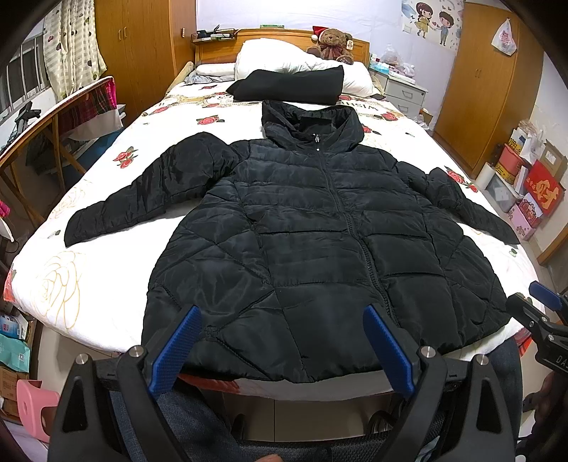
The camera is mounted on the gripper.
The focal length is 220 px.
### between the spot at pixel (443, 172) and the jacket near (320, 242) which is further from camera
the spot at pixel (443, 172)

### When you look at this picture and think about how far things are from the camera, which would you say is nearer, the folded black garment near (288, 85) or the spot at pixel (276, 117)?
the spot at pixel (276, 117)

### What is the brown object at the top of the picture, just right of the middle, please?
A teddy bear.

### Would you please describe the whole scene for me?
This is a bedroom where a black padded jacket is laid out flat on a bed with a white, flower-patterned cover. Pillows and a brown teddy bear are at the head of the bed, with wooden wardrobes and various boxes around the room. Parts of black and blue robot grippers can be seen at the bottom and right side of the picture.

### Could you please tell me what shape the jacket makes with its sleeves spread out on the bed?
It makes a rough T shape, with a broad body and a sleeve stretching out to each side.

